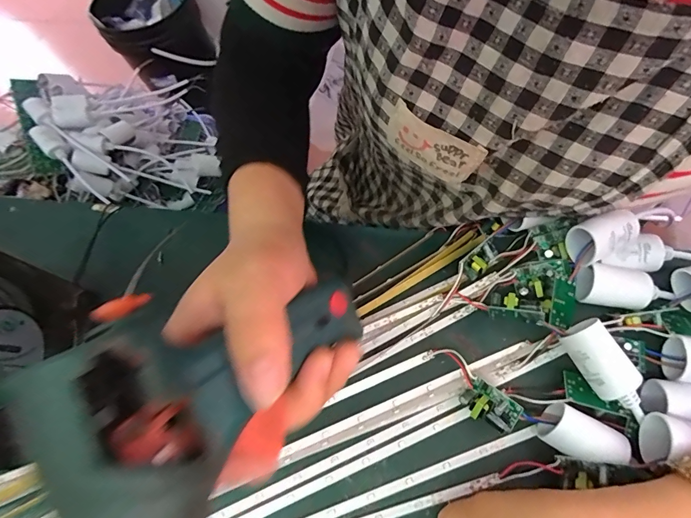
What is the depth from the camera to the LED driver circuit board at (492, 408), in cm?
24.6
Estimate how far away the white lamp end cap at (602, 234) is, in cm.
26.5
